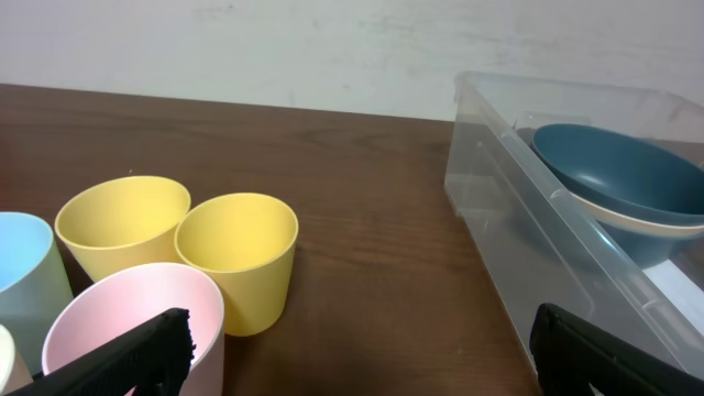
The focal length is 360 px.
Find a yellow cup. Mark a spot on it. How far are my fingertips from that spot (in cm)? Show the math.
Where the fingertips would meet: at (351, 325), depth ≈ 9.5 cm
Yellow cup: at (238, 231), depth ≈ 27.4 cm
Forward = object depth - fingertip depth = 27.4 - 9.5 = 17.9 cm
Right of the fingertips ≈ -8.9 cm
Down from the fingertips ≈ -0.9 cm
Distance = sqrt(forward^2 + right^2 + down^2) = sqrt(17.9^2 + (-8.9)^2 + (-0.9)^2) = 20.0 cm
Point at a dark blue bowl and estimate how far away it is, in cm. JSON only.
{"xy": [627, 175], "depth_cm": 39.8}
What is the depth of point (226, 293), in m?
0.217
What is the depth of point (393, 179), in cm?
45.5
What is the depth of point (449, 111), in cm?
61.2
